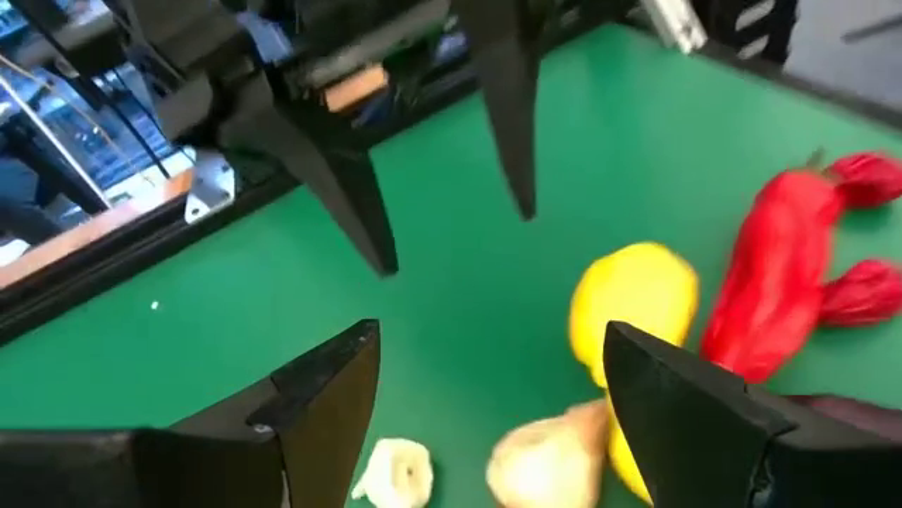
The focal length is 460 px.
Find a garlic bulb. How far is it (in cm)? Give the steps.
Pixel: (543, 473)
Edge pixels: (492, 453), (603, 453)
Size in the image = 603 − 492 = 111 px
Real size ≈ 4.3 cm
Distance = focal length × real size / size in the image = 460 × 4.3 / 111 = 17.8 cm
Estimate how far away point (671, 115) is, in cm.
32.0
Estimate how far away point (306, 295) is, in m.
0.320
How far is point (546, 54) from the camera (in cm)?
43.0
